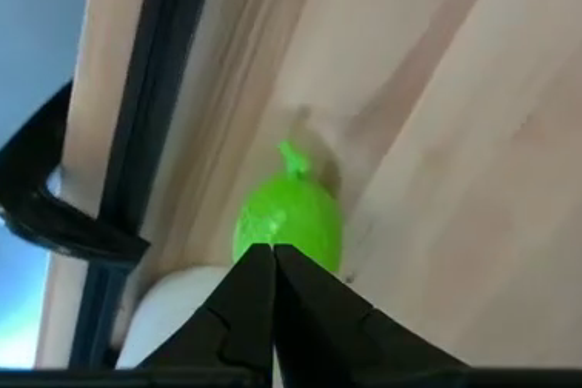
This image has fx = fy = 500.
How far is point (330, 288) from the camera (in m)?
0.083
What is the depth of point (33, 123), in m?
0.238
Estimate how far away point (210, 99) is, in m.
0.214
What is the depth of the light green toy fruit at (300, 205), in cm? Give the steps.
Physical span ≈ 4.0 cm
Edges: (247, 198), (338, 211)
Span in pixels = √((338 − 247)² + (211 − 198)²) = 92 px
Distance from the camera = focal length × physical span ÷ span in pixels = 500 × 4.0 ÷ 92 = 21.7 cm
